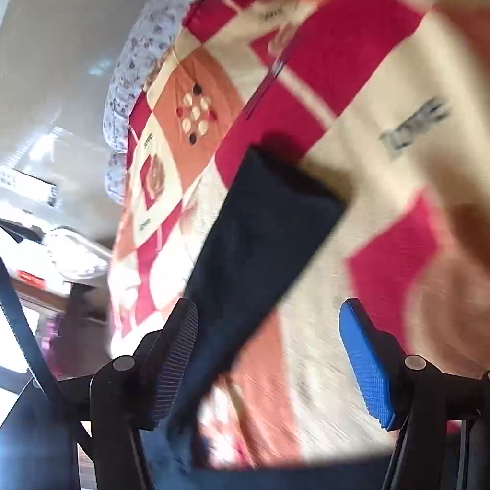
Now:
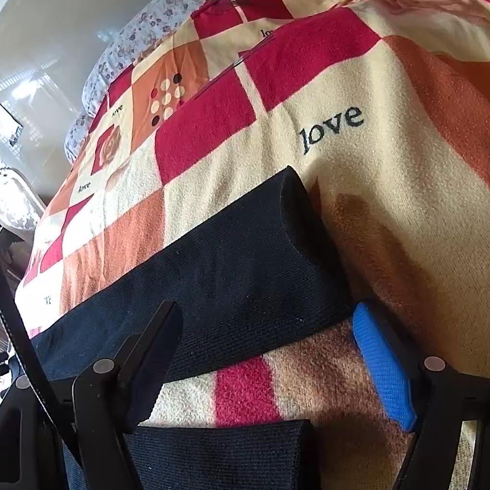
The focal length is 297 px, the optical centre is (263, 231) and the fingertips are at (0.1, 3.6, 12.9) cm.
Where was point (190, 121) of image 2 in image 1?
[251, 142]
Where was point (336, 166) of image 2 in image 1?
[436, 171]
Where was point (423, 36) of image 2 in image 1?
out of view
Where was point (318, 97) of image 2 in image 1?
[387, 94]
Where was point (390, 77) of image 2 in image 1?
[458, 57]
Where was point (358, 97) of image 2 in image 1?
[431, 86]
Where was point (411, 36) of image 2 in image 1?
out of view
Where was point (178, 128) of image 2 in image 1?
[242, 155]
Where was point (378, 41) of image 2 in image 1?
[424, 16]
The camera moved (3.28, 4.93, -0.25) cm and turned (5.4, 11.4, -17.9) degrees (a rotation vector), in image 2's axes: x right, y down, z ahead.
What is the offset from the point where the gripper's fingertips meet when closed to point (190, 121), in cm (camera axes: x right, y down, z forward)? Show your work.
Match in image 1: (251, 142)
Lens distortion: too large to triangulate
Depth by eye ≈ 29.2 cm
Right of the camera ≈ -7.7 cm
Down from the camera ≈ -11.6 cm
From the fingertips = (right, down, depth) - fingertips = (-7.7, -11.6, 29.2) - (0.1, 3.6, 12.9) = (-7.8, -15.2, 16.3) cm
Would the fingertips close on that exact spot? no
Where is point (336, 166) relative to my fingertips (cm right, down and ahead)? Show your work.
Match in image 1: (436, 171)
Lens distortion: large, but it mostly cancels out here
Corrected for the turn = (436, 171) rotated by (-5.4, -11.4, 17.9) degrees = (369, 245)
Disparity in y = 245 - 166 = 79 px
Pixels from centre = 245 - 231 = 14 px
Depth = (focal length · move down - pixels from centre · move ahead) / disparity = (297 · 4.93 - 14 · (-0.25)) / 79 = (1464.21 - (-3.5)) / 79 = 1467.71 / 79 = 18.6 cm
Right of the camera ≈ 4.7 cm
Down from the camera ≈ -4.2 cm
From the fingertips = (right, down, depth) - fingertips = (4.7, -4.2, 18.6) - (0.1, 3.6, 12.9) = (4.6, -7.8, 5.7) cm
Would the fingertips close on that exact spot? no
